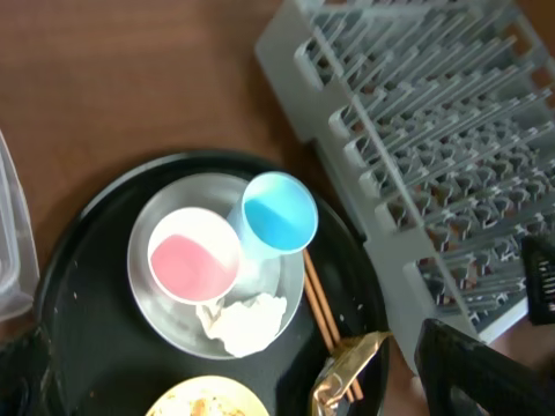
Your fingertips get to the yellow bowl at (204, 387) if you move the hand 2.7 cm left, 19.9 cm down and 14.3 cm forward.
As far as I can tell, the pink cup at (193, 242) is 31.0 cm from the camera.
Taken left-right from the claw, the pink cup at (193, 242) is located 3.5 cm left.
